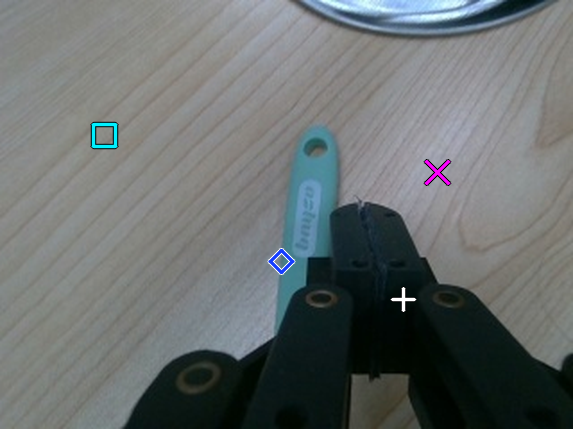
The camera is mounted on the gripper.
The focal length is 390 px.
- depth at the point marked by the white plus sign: 7.5 cm
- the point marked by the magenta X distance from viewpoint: 12.1 cm
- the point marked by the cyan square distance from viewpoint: 15.3 cm
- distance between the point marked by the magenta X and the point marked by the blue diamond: 5.7 cm
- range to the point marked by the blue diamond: 12.0 cm
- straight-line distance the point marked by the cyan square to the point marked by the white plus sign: 12.8 cm
